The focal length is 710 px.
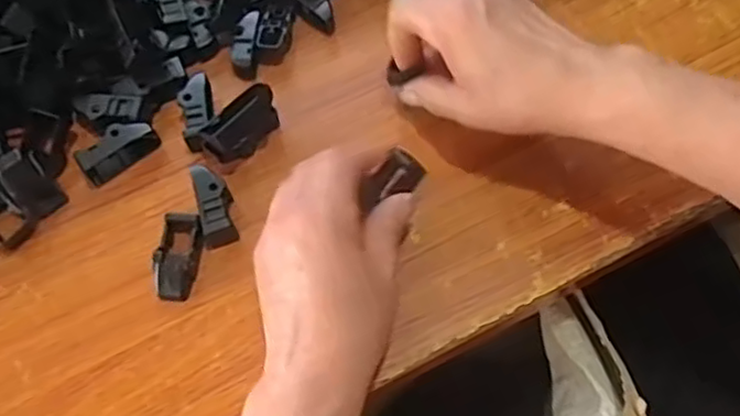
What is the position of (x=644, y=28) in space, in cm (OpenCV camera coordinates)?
(18.6, -12.2, 47.7)

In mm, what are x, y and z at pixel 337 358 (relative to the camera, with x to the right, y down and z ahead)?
(-15, 71, 334)

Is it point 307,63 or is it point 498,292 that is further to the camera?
point 307,63

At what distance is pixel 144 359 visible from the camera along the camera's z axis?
402 mm

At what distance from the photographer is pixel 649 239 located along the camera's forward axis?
415 mm

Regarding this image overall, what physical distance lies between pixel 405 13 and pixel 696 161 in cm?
17.1

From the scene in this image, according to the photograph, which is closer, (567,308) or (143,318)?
(143,318)

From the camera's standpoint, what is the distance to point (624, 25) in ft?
1.568

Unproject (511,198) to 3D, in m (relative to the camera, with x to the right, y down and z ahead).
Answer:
(0.086, -0.006, 0.431)

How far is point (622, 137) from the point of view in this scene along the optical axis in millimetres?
357

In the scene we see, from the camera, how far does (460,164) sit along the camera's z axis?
44.6 centimetres

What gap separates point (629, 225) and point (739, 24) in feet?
0.560

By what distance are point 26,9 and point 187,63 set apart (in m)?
0.104

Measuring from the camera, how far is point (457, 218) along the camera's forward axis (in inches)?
16.77

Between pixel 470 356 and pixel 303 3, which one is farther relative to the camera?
pixel 470 356

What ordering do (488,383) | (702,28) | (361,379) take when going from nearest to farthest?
(361,379), (702,28), (488,383)

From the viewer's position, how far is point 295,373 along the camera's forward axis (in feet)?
1.090

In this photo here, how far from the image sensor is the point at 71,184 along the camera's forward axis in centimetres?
45.5

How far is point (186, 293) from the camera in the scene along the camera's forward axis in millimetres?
414

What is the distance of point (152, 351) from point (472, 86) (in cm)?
23.4

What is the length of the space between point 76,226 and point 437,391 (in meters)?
0.397

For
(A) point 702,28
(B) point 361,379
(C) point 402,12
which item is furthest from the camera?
(A) point 702,28

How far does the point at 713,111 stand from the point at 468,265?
0.503 ft
